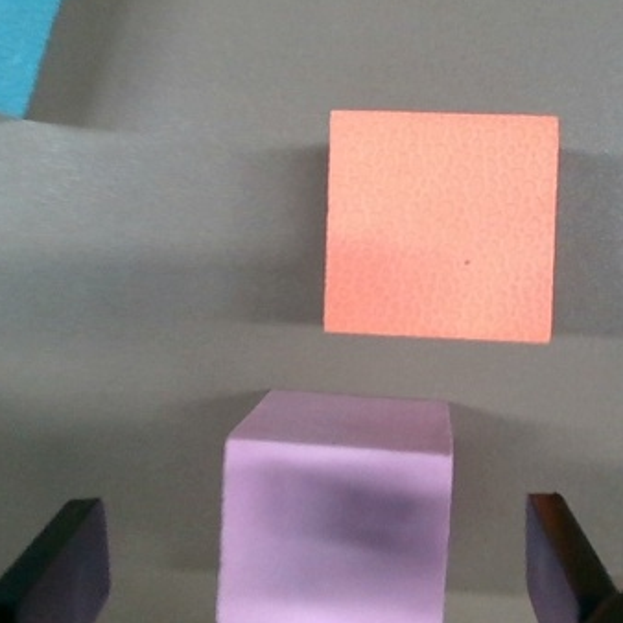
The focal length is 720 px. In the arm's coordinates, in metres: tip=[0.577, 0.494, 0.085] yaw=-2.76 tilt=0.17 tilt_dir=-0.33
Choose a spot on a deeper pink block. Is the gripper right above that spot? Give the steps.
Deeper pink block: pixel (334, 481)
Spot straight below the gripper: (333, 475)
Offset right in the picture ≈ 0.001 m
Offset up in the picture ≈ -0.001 m
Picture right, in the arm's axes = (cos(yaw), sin(yaw)) = (cos(-2.76), sin(-2.76)) = (-0.928, -0.372)
Picture up, in the arm's axes = (-sin(yaw), cos(yaw)) = (0.372, -0.928)
Move = offset right × picture right + offset up × picture up = 0.001 × (-0.928, -0.372) + (-0.001) × (0.372, -0.928) = (-0.001, 0.001) m
New position = tip + move = (0.577, 0.494) + (-0.001, 0.001) = (0.576, 0.495) m
Length of the move = √((-0.001)² + 0.001²) = 0.001 m
Lined up (within 0.02 m)? 0.001 < 0.02, so yes
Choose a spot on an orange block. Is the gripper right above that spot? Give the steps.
Orange block: pixel (441, 198)
Spot straight below the gripper: (333, 475)
Offset right in the picture ≈ 0.029 m
Offset up in the picture ≈ 0.071 m
Picture right, in the arm's axes = (cos(yaw), sin(yaw)) = (cos(-2.76), sin(-2.76)) = (-0.928, -0.372)
Picture up, in the arm's axes = (-sin(yaw), cos(yaw)) = (0.372, -0.928)
Move = offset right × picture right + offset up × picture up = 0.029 × (-0.928, -0.372) + 0.071 × (0.372, -0.928) = (-0.001, -0.077) m
New position = tip + move = (0.577, 0.494) + (-0.001, -0.077) = (0.576, 0.417) m
Length of the move = √((-0.001)² + (-0.077)²) = 0.077 m
Lined up (within 0.02 m)? 0.077 ≥ 0.02, so no
